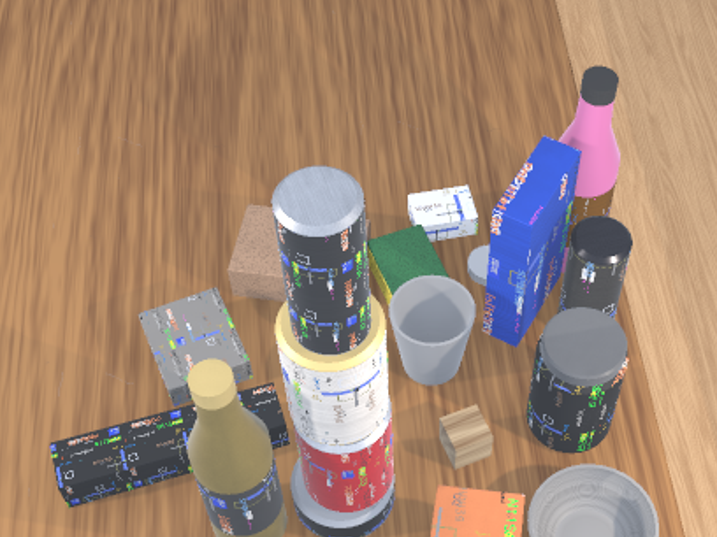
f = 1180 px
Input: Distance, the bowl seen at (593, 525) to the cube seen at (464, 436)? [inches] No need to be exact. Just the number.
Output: 5
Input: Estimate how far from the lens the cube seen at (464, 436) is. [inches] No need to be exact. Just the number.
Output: 39
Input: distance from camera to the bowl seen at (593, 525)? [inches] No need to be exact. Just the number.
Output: 38
